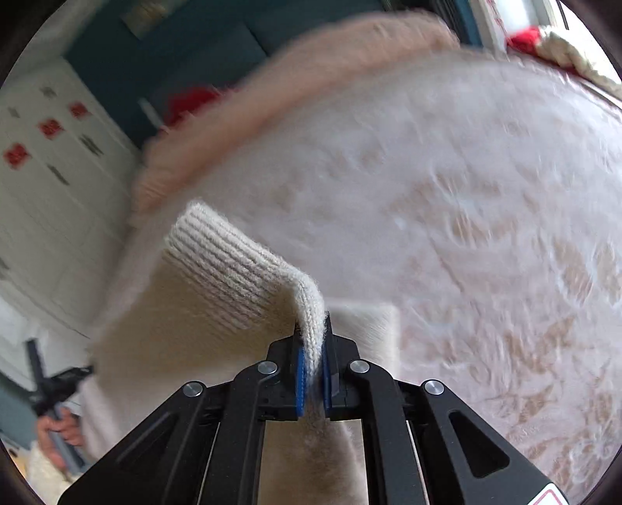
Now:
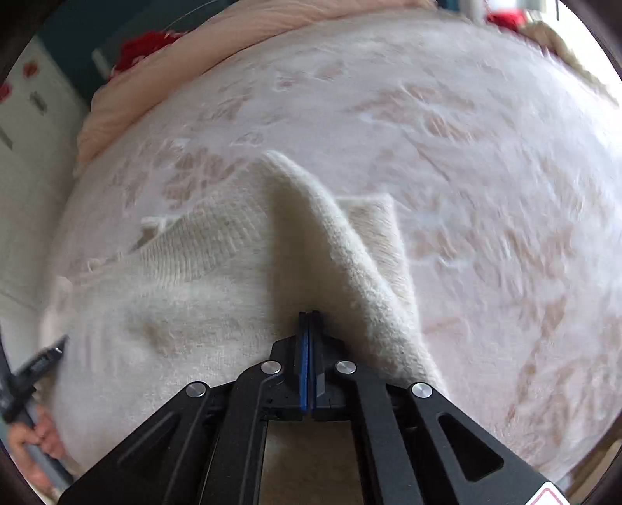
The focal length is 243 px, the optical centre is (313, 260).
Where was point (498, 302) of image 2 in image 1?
[485, 395]
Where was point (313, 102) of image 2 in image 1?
[355, 198]
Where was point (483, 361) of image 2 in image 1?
hidden
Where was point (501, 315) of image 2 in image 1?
[485, 406]
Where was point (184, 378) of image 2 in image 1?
hidden
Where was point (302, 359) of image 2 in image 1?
on the gripper
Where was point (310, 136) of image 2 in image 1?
[350, 243]
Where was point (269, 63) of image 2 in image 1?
[315, 139]
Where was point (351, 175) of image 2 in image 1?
[381, 287]
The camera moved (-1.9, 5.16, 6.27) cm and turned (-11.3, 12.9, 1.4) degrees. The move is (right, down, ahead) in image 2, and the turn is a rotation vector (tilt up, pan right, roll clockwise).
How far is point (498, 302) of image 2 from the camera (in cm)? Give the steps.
Match in image 1: (485, 395)
Lens distortion: too large to triangulate
Estimated depth ~ 13.6 cm
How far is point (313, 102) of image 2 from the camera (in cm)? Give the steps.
Match in image 1: (355, 198)
Lens distortion: too large to triangulate
Estimated depth ~ 28.9 cm
